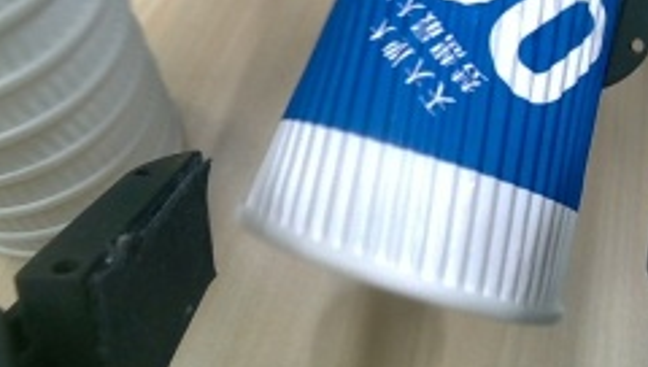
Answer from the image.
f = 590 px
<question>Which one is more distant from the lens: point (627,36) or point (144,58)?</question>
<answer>point (144,58)</answer>
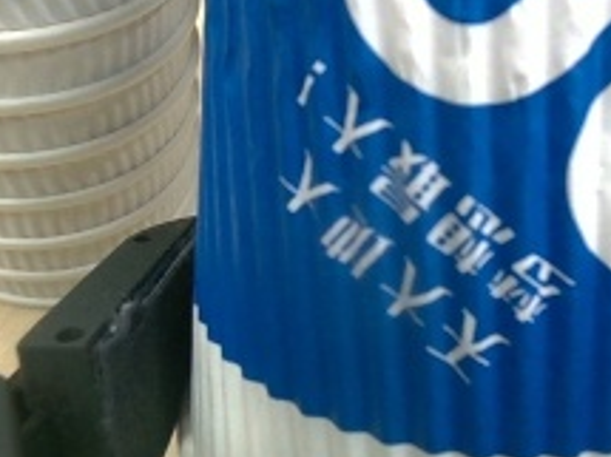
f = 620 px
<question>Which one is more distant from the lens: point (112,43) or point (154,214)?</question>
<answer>point (154,214)</answer>
